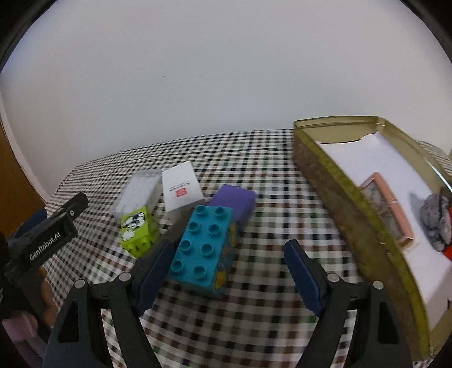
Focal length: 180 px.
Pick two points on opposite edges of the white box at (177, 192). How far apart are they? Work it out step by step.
True size ≈ 4.2 cm
Opposite edges: (164, 198), (199, 184)
Apparent size = √((199 − 164)² + (198 − 184)²) = 38 px
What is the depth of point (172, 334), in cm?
10.3
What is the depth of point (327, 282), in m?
0.065
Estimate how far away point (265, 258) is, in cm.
14.3
